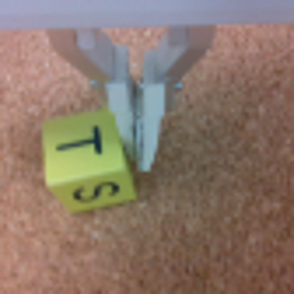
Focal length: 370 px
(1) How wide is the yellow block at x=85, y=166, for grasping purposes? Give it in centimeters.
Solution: 3.2 centimeters.
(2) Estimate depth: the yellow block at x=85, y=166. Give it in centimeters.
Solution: 16.0 centimeters.
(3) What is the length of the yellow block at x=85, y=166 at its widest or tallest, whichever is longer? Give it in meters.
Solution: 0.046 meters.
